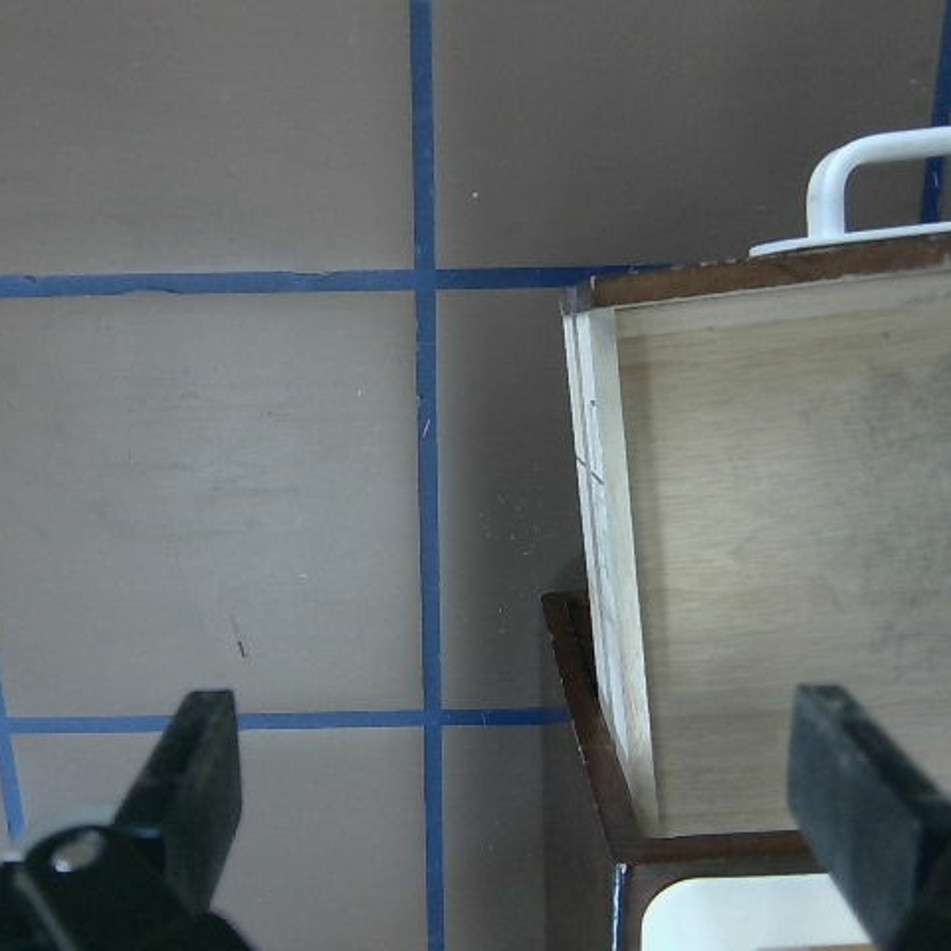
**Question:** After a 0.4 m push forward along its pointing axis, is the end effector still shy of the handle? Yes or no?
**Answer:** no

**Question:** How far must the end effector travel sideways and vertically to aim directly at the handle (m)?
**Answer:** right 0.11; up 0.10

